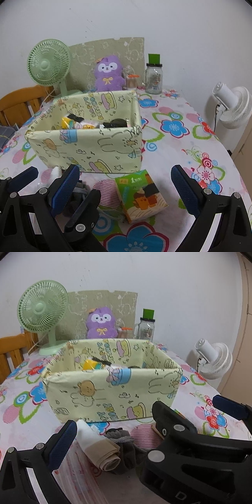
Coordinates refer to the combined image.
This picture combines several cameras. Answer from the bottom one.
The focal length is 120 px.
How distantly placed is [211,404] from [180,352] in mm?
616

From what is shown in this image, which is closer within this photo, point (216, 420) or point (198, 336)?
point (216, 420)

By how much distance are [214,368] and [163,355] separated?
618 mm

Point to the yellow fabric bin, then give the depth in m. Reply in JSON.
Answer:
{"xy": [103, 395], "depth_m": 0.148}

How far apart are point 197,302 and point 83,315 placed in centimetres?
73.9

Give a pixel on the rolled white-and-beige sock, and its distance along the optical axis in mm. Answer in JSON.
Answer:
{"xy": [97, 446], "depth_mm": 109}

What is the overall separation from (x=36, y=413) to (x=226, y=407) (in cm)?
31.6

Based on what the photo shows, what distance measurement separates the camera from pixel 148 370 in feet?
0.475

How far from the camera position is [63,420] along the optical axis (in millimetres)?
164

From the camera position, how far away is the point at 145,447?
0.154m

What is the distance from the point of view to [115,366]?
0.194 m

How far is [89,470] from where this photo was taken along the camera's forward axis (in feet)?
0.358

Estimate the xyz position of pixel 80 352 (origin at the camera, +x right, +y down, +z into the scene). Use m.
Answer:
(-0.103, -0.060, 0.256)

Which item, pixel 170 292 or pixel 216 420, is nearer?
pixel 216 420

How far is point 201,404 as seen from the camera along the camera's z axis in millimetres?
242

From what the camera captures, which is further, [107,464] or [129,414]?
[129,414]

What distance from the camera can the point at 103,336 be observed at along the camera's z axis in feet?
1.604

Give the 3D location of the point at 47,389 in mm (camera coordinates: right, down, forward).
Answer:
(-96, 12, 123)

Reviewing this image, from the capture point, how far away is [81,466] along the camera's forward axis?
109 mm
